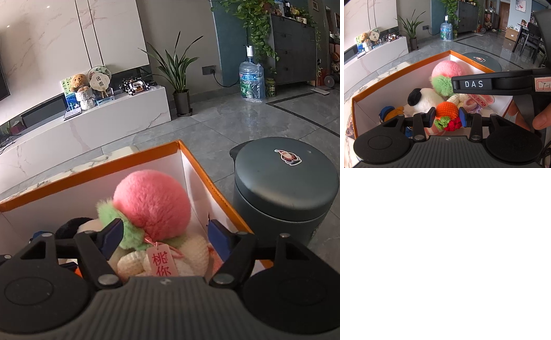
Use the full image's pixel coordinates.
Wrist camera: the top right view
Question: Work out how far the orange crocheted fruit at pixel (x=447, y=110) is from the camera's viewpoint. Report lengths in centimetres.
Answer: 13.1cm

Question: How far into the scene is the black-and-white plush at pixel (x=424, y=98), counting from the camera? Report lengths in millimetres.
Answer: 175mm

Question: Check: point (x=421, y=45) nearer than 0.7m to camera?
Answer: No

